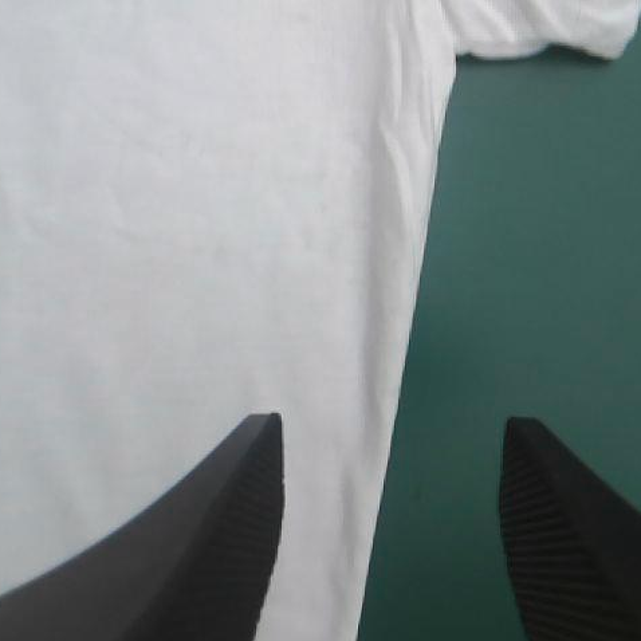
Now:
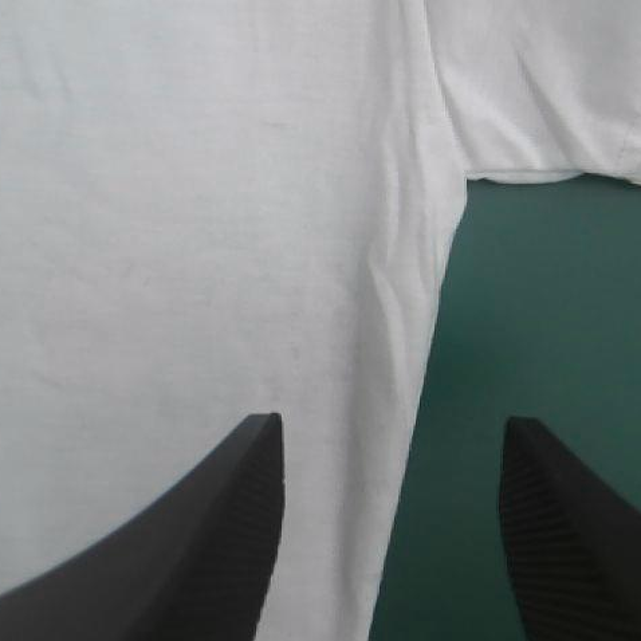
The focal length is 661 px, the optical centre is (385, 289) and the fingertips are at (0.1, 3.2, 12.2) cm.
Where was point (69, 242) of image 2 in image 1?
[139, 118]
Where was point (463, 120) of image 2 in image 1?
[449, 1]
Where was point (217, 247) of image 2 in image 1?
[256, 120]
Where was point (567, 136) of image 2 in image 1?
[533, 9]
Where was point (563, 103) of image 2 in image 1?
out of view
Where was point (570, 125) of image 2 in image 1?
[534, 1]
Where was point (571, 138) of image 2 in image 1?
[536, 11]
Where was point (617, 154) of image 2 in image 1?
[573, 23]
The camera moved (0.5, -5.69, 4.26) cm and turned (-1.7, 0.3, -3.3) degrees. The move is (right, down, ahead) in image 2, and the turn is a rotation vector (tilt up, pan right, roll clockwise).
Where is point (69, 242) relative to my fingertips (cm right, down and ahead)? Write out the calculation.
Match in image 1: (139, 118)
Lens distortion: small
Corrected for the turn = (139, 118) rotated by (1.7, -0.3, 3.3) degrees = (144, 82)
Disparity in y = 82 − 242 = -160 px
Pixels from centre = 82 − 289 = -207 px
Depth = (focal length × move down − pixels from centre × move ahead) ÷ disparity = (661 × (-5.69) − (-207) × 4.26) ÷ (-160) = (-3761.09 − (-881.82)) ÷ (-160) = -2879.27 ÷ (-160) = 18.0 cm
Right of the camera = (x − centre x) × depth ÷ focal length = (69 − 385) × 18.0 ÷ 661 = -8.6 cm
Down from the camera = (y − centre y) × depth ÷ focal length = (242 − 289) × 18.0 ÷ 661 = -1.3 cm
From the fingertips = (right, down, depth) − fingertips = (-8.6, -1.3, 18.0) − (0.1, 3.2, 12.2) = (-8.7, -4.5, 5.8) cm
Between the fingers? no
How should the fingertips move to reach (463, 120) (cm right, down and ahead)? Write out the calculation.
Match in image 1: (449, 1)
Lens distortion: small
Corrected for the turn = (449, 1) rotated by (1.7, -0.3, 3.3) degrees = (464, -18)
Disparity in y = -18 − 120 = -138 px
Pixels from centre = -18 − 289 = -307 px
Depth = (focal length × move down − pixels from centre × move ahead) ÷ disparity = (661 × (-5.69) − (-307) × 4.26) ÷ (-138) = (-3761.09 − (-1307.82)) ÷ (-138) = -2453.27 ÷ (-138) = 17.8 cm
Right of the camera = (x − centre x) × depth ÷ focal length = (463 − 385) × 17.8 ÷ 661 = 2.1 cm
Down from the camera = (y − centre y) × depth ÷ focal length = (120 − 289) × 17.8 ÷ 661 = -4.6 cm
From the fingertips = (right, down, depth) − fingertips = (2.1, -4.6, 17.8) − (0.1, 3.2, 12.2) = (2.0, -7.8, 5.6) cm
Between the fingers? no
